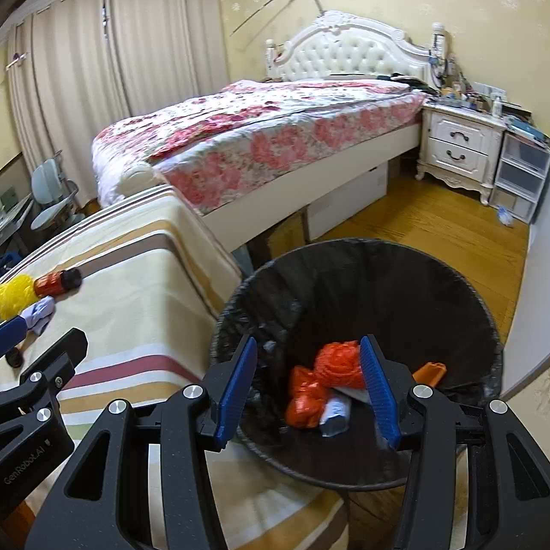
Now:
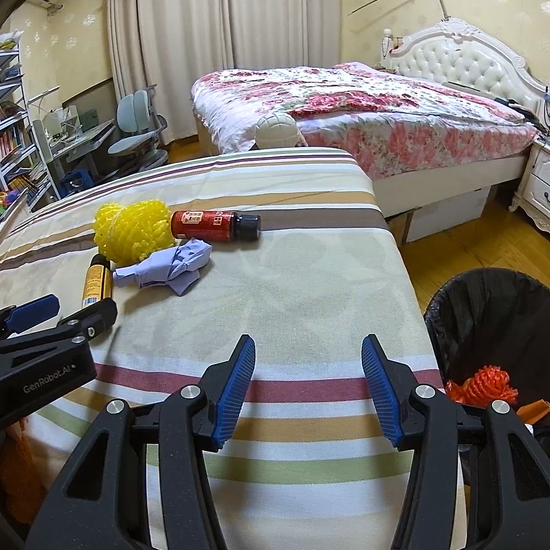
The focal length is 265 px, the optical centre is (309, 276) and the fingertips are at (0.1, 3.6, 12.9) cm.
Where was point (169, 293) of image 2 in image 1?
[35, 335]
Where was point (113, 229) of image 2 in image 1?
[4, 300]
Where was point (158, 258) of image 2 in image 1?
[26, 312]
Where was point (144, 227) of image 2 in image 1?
[17, 294]
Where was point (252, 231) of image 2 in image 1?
[71, 281]
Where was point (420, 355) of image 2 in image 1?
[145, 345]
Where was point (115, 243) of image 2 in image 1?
[6, 308]
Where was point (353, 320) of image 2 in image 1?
[112, 327]
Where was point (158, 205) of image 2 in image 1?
[22, 279]
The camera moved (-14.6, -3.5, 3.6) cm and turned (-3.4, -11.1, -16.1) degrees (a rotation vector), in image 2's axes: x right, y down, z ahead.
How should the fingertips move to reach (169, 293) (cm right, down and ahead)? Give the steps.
Same point in image 1: (35, 335)
Lens distortion: too large to triangulate
Estimated depth ≈ 16.3 cm
Right of the camera ≈ -9.5 cm
Down from the camera ≈ 1.2 cm
From the fingertips = (right, down, depth) − fingertips = (-9.5, 1.2, 16.3) − (0.1, 3.6, 12.9) = (-9.6, -2.4, 3.4) cm
Would closing now pinch that exact spot? no
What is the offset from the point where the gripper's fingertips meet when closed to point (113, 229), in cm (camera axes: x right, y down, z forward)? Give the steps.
Same point in image 1: (4, 300)
Lens distortion: too large to triangulate
Estimated depth ≈ 15.5 cm
Right of the camera ≈ -14.5 cm
Down from the camera ≈ -3.5 cm
From the fingertips = (right, down, depth) − fingertips = (-14.5, -3.5, 15.5) − (0.1, 3.6, 12.9) = (-14.6, -7.1, 2.6) cm
Would closing now pinch that exact spot? no
